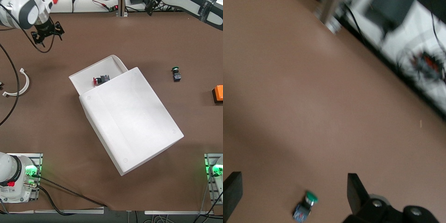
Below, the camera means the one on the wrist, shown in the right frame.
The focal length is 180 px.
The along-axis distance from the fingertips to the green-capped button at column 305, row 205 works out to 12.0 in.
